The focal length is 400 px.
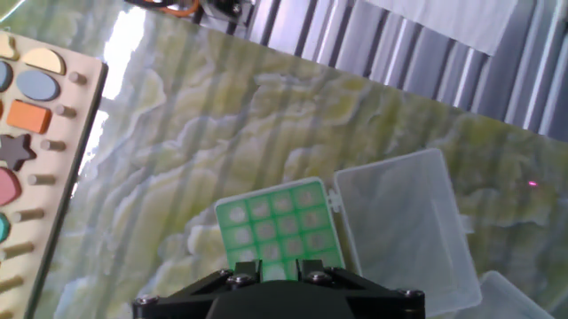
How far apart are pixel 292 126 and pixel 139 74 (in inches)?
7.08

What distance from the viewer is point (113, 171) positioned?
0.444 m

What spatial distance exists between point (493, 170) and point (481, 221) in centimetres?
5.8

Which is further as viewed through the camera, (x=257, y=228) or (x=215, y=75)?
(x=215, y=75)

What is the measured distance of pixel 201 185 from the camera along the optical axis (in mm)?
443

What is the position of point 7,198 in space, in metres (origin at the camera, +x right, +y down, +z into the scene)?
(-0.296, 0.046, 0.426)

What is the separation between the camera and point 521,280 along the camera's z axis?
43.6 centimetres

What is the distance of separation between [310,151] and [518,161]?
228 mm

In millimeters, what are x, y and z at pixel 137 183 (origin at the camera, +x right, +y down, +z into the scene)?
(-165, 31, 443)

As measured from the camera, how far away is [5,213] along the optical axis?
43.2cm

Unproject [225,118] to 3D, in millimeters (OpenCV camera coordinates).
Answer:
(-68, -42, 446)

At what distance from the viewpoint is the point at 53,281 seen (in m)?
0.439

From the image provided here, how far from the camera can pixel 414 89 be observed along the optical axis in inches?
17.68

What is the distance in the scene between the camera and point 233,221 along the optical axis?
0.304 metres

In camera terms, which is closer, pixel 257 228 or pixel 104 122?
pixel 257 228

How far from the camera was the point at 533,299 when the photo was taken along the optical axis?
43.5 centimetres

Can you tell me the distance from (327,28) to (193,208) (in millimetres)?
251

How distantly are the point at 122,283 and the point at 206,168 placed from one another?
154 millimetres

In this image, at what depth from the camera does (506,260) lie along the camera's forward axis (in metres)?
0.437

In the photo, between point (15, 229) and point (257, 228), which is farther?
point (15, 229)

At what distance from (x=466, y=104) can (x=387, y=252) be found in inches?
7.33
